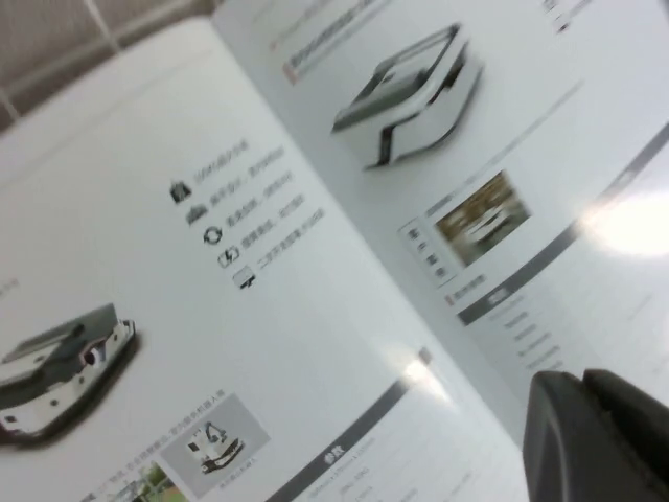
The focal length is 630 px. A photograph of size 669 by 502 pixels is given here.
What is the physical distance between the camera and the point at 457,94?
0.306 m

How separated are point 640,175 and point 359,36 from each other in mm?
167

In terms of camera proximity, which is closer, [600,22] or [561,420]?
[561,420]

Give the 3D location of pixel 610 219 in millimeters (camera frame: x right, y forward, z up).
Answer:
(144, 328, 21)

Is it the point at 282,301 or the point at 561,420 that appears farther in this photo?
the point at 282,301

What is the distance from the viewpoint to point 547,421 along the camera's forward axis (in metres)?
0.100

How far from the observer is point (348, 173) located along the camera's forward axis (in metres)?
0.301

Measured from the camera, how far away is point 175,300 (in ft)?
0.878

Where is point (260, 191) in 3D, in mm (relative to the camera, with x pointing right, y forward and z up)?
(-31, 282, 30)

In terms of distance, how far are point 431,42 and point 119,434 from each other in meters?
0.226

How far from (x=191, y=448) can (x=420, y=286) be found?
130mm

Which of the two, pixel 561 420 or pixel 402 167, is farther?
pixel 402 167

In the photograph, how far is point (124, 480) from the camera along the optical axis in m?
0.269

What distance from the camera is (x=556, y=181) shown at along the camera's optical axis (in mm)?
319

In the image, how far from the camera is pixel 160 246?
0.266m

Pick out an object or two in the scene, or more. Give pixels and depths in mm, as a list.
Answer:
- page (157, 260): 266 mm

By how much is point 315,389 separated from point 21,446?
123 millimetres

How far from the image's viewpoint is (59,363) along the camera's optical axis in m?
0.260
